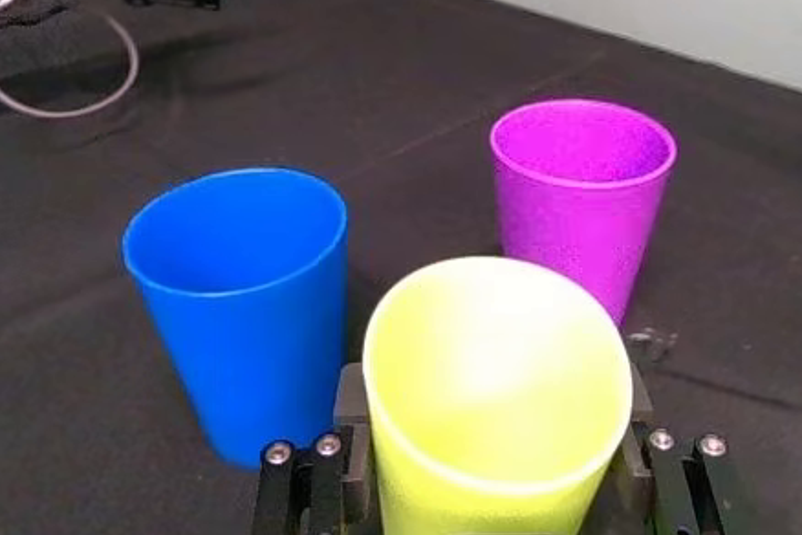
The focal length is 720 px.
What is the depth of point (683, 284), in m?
0.31
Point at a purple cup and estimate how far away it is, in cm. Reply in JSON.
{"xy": [581, 195], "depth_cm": 22.6}
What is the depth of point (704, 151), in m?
0.41
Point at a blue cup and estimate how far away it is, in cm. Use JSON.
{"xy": [238, 305], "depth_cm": 18.1}
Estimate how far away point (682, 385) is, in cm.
26.0
